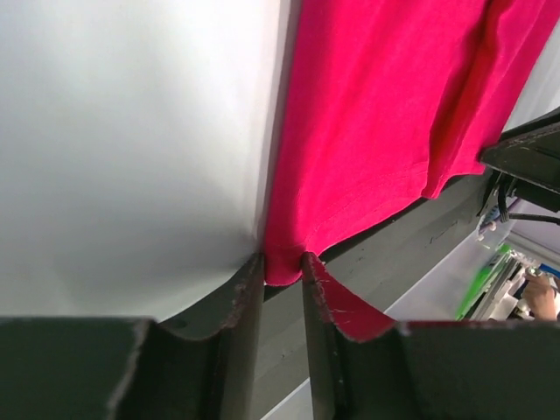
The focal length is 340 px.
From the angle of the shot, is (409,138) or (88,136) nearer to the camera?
(88,136)

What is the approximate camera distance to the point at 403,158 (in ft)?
0.639

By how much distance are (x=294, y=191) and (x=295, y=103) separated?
0.109ft

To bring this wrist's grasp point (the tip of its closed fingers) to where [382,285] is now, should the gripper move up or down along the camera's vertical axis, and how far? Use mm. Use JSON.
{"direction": "down", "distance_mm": 46}

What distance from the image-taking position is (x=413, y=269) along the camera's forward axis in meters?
0.320

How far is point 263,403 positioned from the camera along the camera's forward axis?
212 millimetres

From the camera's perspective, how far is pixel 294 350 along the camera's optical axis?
8.18 inches

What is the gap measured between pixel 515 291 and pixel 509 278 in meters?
0.091

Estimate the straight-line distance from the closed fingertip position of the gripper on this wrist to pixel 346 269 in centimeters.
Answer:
8.0

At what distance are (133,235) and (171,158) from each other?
0.026 metres

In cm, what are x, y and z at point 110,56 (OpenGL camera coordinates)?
(-3.8, 3.4, -7.3)

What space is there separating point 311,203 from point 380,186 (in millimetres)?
63

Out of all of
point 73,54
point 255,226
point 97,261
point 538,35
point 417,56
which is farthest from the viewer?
point 538,35

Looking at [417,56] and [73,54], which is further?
[417,56]

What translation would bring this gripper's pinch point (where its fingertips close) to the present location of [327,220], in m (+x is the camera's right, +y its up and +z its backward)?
(0.024, 0.013, -0.015)

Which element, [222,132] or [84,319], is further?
[222,132]

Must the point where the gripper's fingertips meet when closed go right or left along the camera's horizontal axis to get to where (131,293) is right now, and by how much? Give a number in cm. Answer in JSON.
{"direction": "left", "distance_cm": 4.7}

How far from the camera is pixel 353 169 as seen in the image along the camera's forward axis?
0.163 metres

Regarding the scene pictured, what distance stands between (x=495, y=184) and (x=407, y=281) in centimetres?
16.5

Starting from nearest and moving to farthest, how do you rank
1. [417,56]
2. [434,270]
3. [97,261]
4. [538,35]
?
[97,261], [417,56], [538,35], [434,270]

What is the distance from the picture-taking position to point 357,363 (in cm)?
3.8

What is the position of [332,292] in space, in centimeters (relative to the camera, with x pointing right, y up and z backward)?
(1.3, -2.2, -8.9)

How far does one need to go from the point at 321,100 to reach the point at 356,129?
3.7 cm

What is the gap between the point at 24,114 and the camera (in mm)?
67

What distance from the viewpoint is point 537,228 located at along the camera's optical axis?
0.712 m

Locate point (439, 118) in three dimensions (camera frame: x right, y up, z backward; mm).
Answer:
(97, 56, -205)

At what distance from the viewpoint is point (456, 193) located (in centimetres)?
30.9
